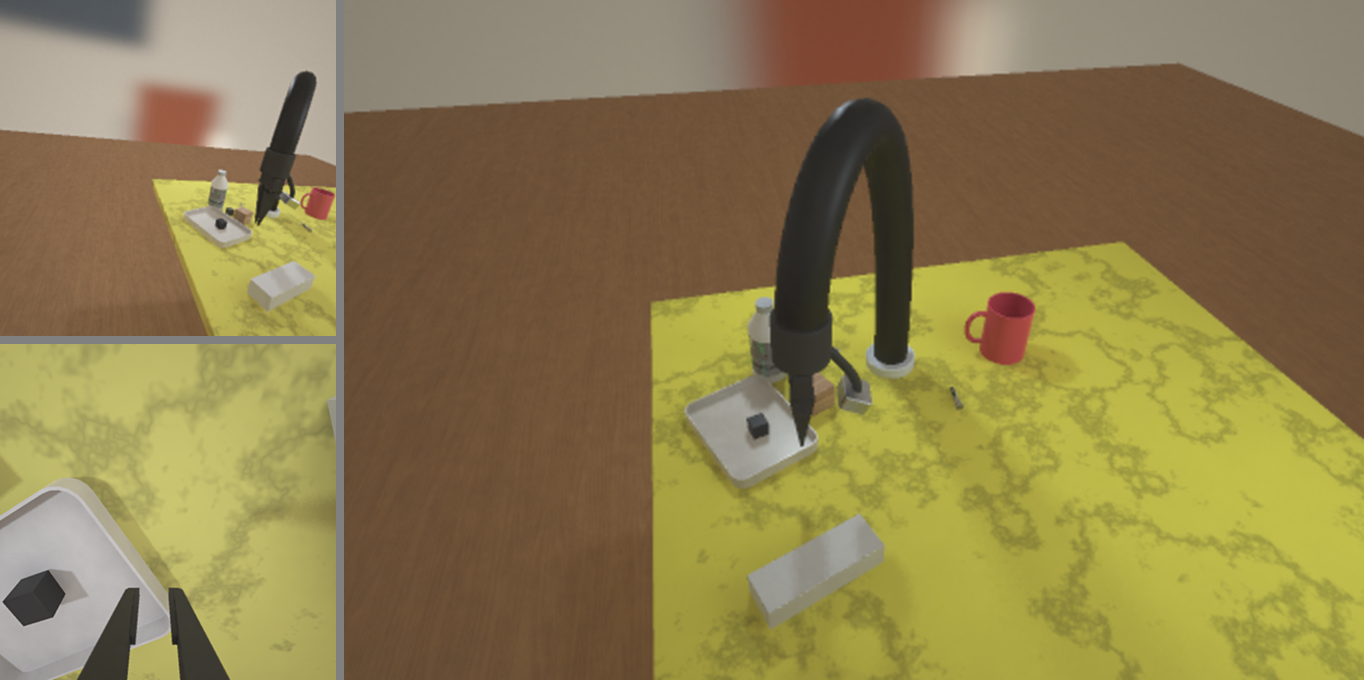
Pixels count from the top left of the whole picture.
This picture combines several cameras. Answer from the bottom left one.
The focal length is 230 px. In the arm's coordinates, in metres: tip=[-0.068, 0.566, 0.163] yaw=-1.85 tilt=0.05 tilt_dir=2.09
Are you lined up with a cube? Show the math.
Cube: at (35, 598)
Going straight down, the gripper lands at: (158, 512)
Error right in the picture ≈ -0.087 m
Error up in the picture ≈ -0.056 m
Picture right, in the arm's axes = (cos(yaw), sin(yaw)) = (cos(-1.85), sin(-1.85)) = (-0.276, -0.961)
Picture up, in the arm's axes = (-sin(yaw), cos(yaw)) = (0.961, -0.276)
Move = error right × picture right + error up × picture up = -0.087 × (-0.276, -0.961) + (-0.056) × (0.961, -0.276) = (-0.030, 0.099) m
New position = tip + move = (-0.068, 0.566) + (-0.030, 0.099) = (-0.098, 0.665) m
Distance to move = √((-0.030)² + 0.099²) = 0.103 m
Lined up (within 0.02 m)? 0.103 ≥ 0.02, so no
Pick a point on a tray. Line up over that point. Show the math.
Tray: at (29, 552)
Going straight down, the gripper lands at: (158, 512)
Error right in the picture ≈ -0.100 m
Error up in the picture ≈ -0.035 m
Picture right, in the arm's axes = (cos(yaw), sin(yaw)) = (cos(-1.85), sin(-1.85)) = (-0.276, -0.961)
Picture up, in the arm's axes = (-sin(yaw), cos(yaw)) = (0.961, -0.276)
Move = error right × picture right + error up × picture up = -0.100 × (-0.276, -0.961) + (-0.035) × (0.961, -0.276) = (-0.006, 0.106) m
New position = tip + move = (-0.068, 0.566) + (-0.006, 0.106) = (-0.074, 0.672) m
Distance to move = √((-0.006)² + 0.106²) = 0.106 m
Already lined up (within 0.02 m)? 0.106 ≥ 0.02, so no
